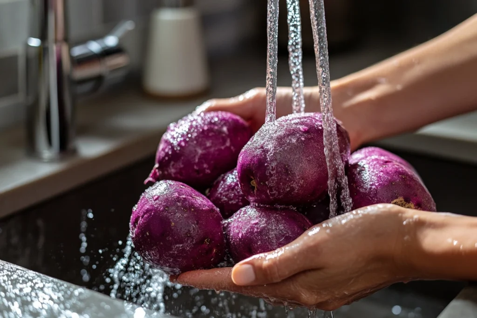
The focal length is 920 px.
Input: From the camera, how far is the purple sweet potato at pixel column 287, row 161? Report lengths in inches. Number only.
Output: 26.0
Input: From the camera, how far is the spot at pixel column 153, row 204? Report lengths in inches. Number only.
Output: 26.6
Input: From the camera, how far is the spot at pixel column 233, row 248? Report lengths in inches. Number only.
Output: 26.7
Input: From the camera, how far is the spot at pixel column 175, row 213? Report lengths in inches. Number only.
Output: 26.3
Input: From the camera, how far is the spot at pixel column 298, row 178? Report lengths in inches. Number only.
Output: 26.0
